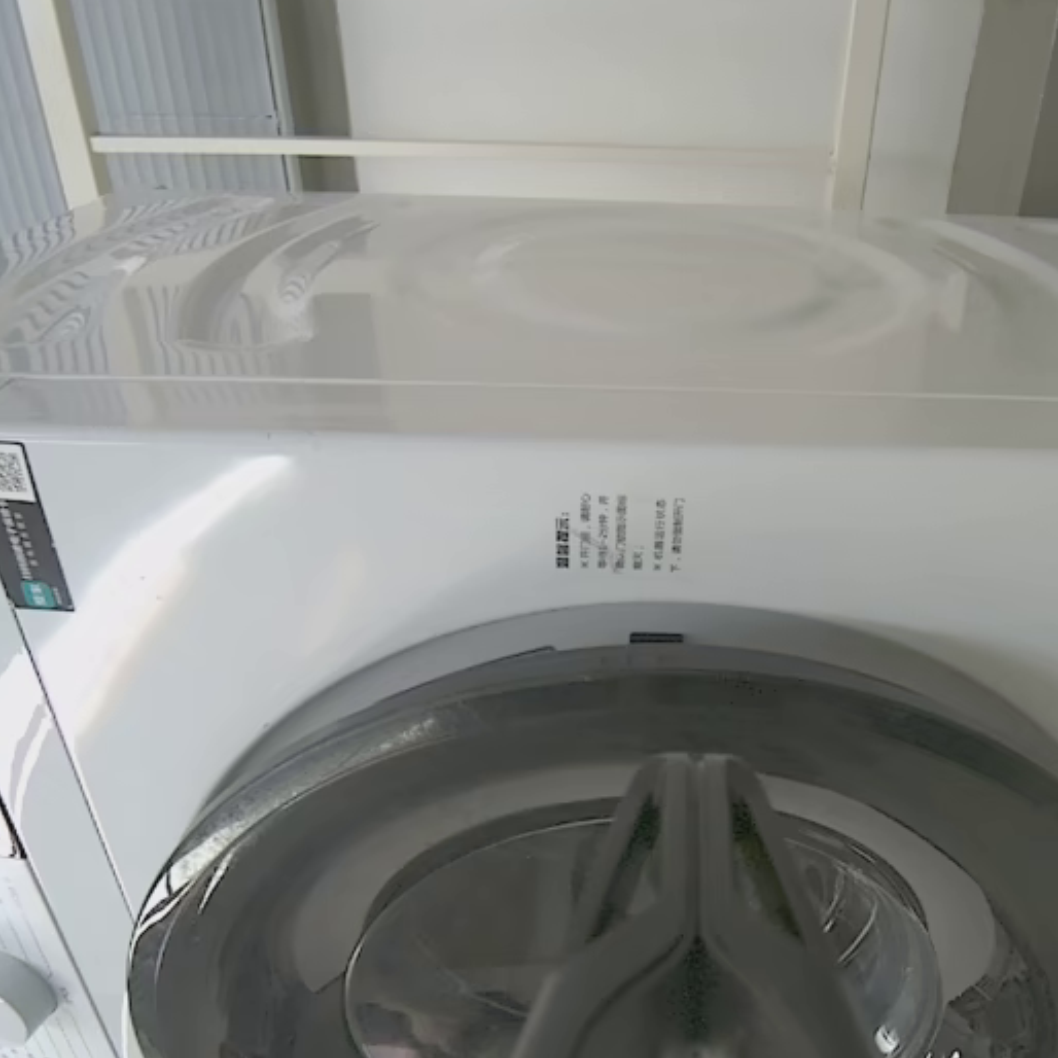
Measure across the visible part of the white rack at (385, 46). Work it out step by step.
Actual size ≈ 79.9 cm
Edge pixels: (27, 46), (884, 46)
Size in pixels = 884 - 27 = 857 px
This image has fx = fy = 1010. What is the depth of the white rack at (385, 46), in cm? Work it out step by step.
Distance from the camera = focal length * actual size / size in pixels = 1010 * 79.9 / 857 = 94.2 cm
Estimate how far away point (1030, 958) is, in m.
0.415
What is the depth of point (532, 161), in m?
1.079
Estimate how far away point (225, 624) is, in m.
0.373
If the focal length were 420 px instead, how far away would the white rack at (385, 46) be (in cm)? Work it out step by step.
Distance from the camera = focal length * actual size / size in pixels = 420 * 79.9 / 857 = 39.2 cm
